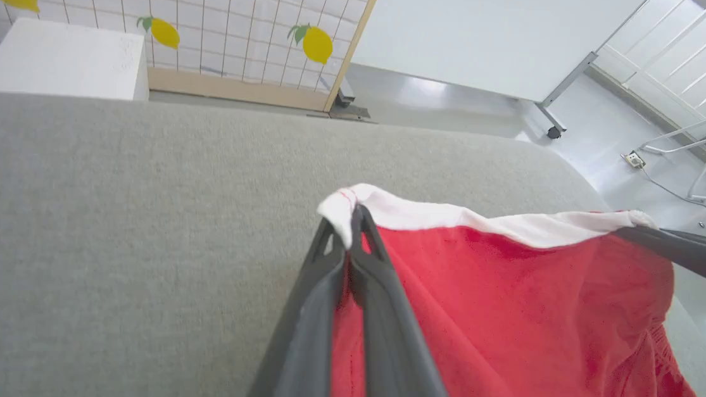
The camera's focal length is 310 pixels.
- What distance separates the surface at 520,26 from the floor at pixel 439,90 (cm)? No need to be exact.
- 36 cm.
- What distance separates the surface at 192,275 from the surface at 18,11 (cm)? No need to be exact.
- 72 cm.
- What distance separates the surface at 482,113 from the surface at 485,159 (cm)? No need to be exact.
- 109 cm.
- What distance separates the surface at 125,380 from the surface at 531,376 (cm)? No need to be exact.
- 23 cm.
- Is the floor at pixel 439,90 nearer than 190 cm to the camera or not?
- Yes.
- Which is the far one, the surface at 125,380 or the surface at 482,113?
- The surface at 482,113.
